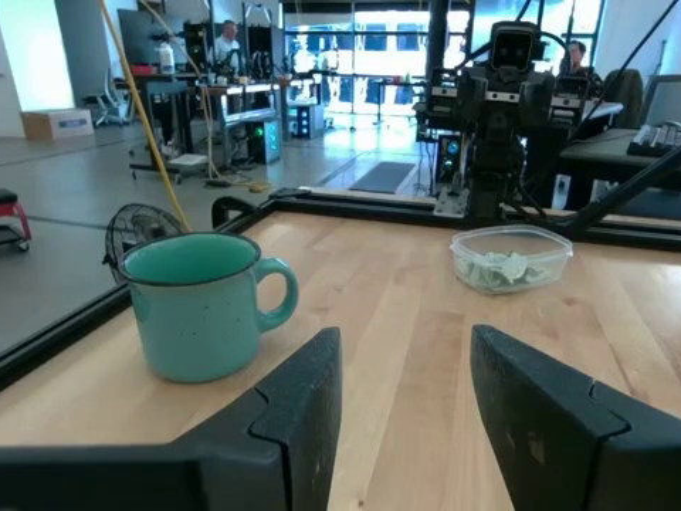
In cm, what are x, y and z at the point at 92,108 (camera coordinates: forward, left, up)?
(543.0, 286.3, 170.0)

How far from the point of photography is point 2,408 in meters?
0.350

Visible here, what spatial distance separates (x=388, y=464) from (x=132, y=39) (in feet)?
16.414

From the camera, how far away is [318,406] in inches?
2.97

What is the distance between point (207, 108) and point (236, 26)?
0.809 metres

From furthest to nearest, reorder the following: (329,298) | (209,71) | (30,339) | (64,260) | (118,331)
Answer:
(209,71)
(64,260)
(329,298)
(118,331)
(30,339)

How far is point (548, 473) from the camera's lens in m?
0.070

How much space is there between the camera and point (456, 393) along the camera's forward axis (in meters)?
0.370

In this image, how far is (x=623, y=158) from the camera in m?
1.064

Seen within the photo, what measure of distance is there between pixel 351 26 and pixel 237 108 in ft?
4.428

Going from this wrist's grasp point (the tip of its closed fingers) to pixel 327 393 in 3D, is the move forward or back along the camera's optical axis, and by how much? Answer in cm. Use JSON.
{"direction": "back", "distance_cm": 2.7}

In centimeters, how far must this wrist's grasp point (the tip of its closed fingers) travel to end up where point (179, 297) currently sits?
26.8

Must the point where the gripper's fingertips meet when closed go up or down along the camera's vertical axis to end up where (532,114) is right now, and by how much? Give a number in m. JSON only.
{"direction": "up", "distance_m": 0.180}

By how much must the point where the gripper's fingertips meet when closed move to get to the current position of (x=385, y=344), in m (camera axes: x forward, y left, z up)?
(0.328, -0.028, -0.065)

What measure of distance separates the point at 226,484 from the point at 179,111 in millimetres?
4946

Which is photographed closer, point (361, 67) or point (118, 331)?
point (118, 331)

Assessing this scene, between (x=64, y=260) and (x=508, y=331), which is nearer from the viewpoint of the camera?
(x=508, y=331)

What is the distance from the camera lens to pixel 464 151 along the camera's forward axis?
0.717 metres

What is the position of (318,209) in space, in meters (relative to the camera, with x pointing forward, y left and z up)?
(0.819, 0.038, 0.081)

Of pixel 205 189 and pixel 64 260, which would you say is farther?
pixel 205 189

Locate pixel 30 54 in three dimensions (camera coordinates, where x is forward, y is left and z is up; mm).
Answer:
(4923, 3237, 2099)

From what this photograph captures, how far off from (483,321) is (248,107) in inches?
175.79

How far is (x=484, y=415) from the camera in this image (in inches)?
3.77

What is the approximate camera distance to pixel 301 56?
459.1 cm

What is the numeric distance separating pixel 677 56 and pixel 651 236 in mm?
3984

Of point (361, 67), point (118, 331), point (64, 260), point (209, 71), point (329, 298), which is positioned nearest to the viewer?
point (118, 331)

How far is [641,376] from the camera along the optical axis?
390 millimetres
